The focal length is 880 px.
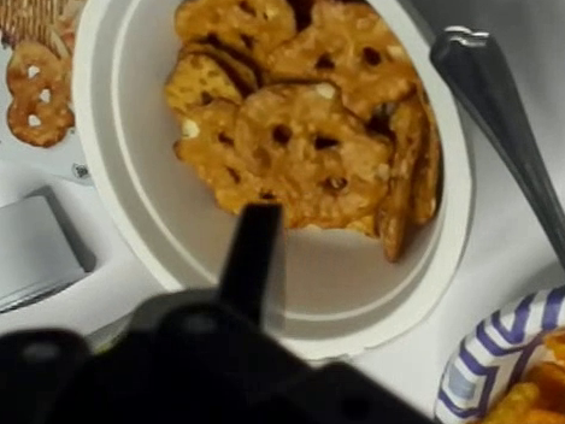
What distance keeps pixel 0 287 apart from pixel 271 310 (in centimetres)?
31.3

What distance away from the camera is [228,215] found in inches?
13.61

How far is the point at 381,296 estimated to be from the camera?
29.5 centimetres

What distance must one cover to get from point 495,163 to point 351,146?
0.171ft

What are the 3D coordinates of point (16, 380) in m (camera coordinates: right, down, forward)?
(-0.030, 0.019, 0.106)

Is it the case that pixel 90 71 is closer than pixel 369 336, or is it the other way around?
pixel 369 336

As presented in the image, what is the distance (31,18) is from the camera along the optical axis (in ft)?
1.226

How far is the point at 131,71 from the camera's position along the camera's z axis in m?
0.325

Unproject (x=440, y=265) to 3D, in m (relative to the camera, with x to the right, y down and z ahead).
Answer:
(0.048, 0.016, 0.265)

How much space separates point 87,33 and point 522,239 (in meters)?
0.170

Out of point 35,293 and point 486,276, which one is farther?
point 35,293

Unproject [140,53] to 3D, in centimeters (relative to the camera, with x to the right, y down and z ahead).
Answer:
(-5.1, -5.8, 32.2)

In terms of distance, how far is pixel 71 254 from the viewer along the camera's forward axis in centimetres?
44.3

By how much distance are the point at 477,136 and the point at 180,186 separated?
0.115 meters

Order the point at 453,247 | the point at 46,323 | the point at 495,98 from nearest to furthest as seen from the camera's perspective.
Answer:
1. the point at 495,98
2. the point at 453,247
3. the point at 46,323

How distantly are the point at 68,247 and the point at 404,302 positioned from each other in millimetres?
221

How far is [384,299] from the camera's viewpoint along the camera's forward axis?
29.1cm

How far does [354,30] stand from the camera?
0.280m

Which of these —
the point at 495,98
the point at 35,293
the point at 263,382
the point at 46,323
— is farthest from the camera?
the point at 46,323

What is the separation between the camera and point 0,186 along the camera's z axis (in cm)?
46.9

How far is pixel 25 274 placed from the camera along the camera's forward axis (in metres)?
0.428

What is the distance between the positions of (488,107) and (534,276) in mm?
100

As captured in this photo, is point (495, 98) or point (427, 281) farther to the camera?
point (427, 281)
